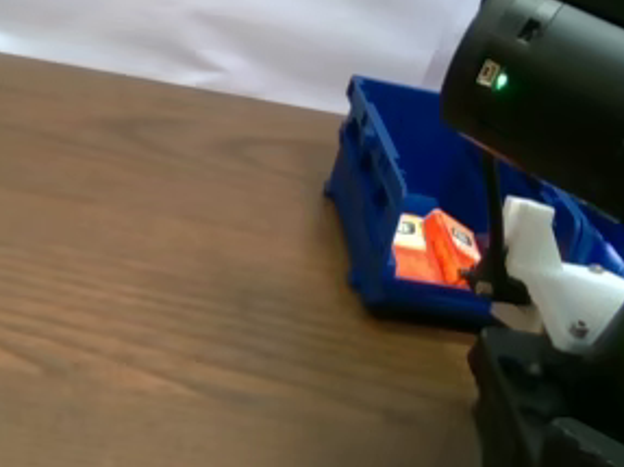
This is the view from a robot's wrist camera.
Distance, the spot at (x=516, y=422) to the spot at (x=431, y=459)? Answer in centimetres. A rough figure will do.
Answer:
about 13 centimetres
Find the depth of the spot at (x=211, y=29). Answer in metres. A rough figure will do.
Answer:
about 0.58 metres
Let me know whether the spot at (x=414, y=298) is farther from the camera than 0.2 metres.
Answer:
yes
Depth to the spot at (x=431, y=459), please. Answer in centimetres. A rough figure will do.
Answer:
about 34 centimetres
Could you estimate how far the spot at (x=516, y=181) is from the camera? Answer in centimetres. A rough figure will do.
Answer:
about 44 centimetres
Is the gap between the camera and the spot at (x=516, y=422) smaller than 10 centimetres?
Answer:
no
